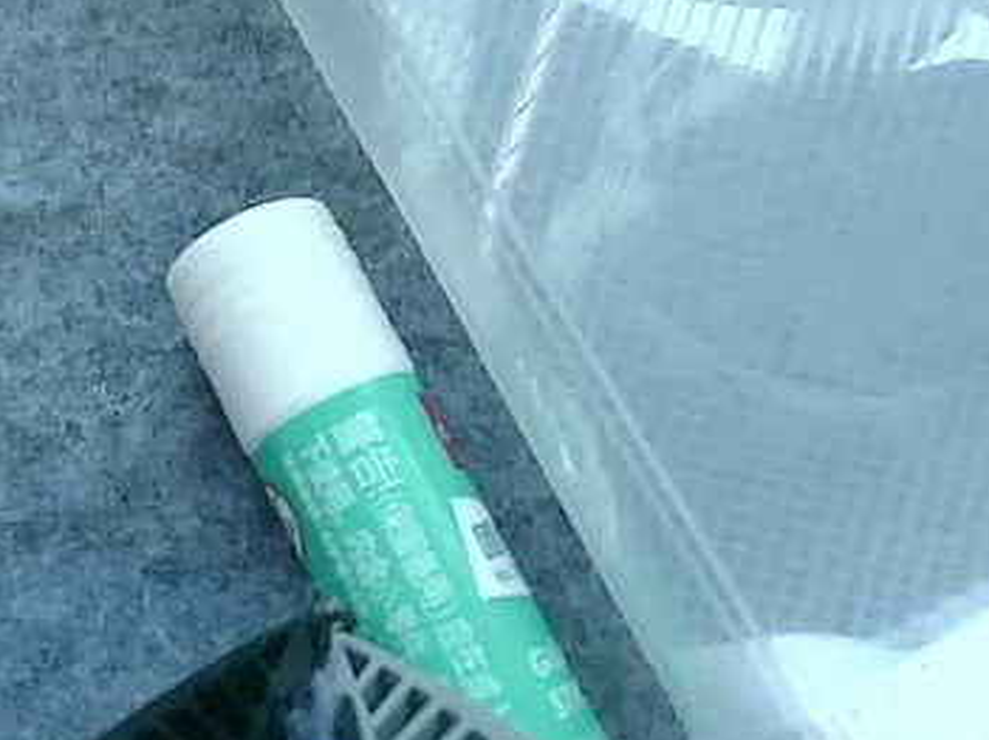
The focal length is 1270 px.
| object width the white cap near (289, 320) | 2.0 centimetres |
